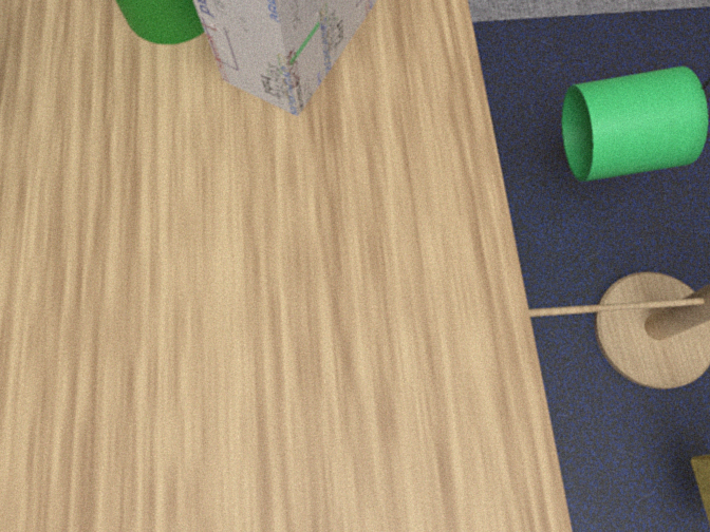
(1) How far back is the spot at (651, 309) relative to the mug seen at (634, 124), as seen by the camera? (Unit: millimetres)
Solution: My estimate is 121 millimetres.
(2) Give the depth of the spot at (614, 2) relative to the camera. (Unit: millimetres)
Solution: About 1532 millimetres from the camera.
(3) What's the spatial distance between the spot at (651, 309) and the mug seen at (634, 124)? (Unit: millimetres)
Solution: Straight line: 212 millimetres.
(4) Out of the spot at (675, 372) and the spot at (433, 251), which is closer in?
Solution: The spot at (433, 251) is closest.
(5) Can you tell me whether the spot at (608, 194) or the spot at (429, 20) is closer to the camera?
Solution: The spot at (429, 20) is nearer.
